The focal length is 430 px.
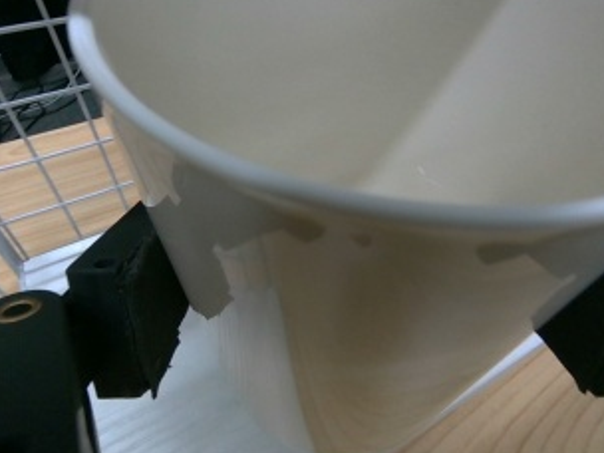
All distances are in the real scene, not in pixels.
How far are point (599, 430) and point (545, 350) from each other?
3.3 centimetres

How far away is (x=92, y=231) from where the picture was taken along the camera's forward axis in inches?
9.28

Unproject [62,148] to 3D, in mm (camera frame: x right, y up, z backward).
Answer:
(-161, 53, -296)

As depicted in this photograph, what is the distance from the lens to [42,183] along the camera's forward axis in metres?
0.268

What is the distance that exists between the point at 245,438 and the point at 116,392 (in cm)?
8.9

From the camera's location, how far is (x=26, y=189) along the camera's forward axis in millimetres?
264

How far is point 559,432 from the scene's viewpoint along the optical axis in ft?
0.514

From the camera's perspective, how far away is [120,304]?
7.3cm

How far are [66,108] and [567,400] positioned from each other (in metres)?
1.494

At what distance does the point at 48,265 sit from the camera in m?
0.203

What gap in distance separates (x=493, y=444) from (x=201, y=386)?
0.364 ft

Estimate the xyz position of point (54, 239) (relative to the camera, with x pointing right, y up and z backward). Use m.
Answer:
(-0.130, -0.007, -0.232)

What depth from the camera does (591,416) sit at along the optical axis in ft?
0.527

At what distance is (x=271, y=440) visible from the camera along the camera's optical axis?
0.155 meters

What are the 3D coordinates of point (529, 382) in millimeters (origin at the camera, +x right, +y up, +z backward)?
(92, -63, -170)

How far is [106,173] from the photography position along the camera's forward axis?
27.5 cm

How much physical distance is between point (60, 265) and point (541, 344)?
0.712 ft
